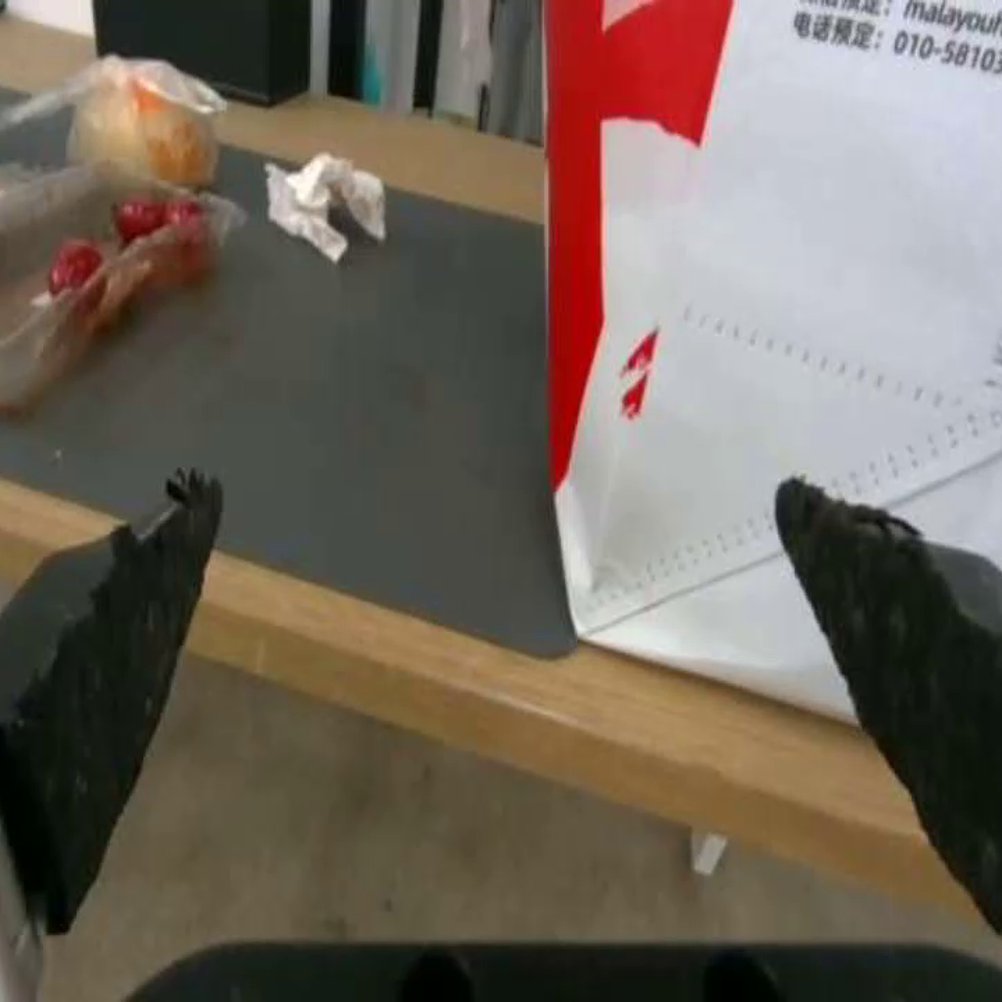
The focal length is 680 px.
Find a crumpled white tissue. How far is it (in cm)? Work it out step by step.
Pixel: (330, 198)
Opposite edges: (267, 211), (385, 204)
Size in pixels = √((385 − 267)² + (211 − 204)²) = 118 px
True size ≈ 8.3 cm
Distance = focal length × true size ÷ size in pixels = 680 × 8.3 ÷ 118 = 47.8 cm
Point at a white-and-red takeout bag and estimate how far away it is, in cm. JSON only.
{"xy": [835, 306], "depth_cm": 19.1}
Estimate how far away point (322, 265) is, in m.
0.453
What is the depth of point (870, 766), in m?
0.239
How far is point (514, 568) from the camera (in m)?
0.284
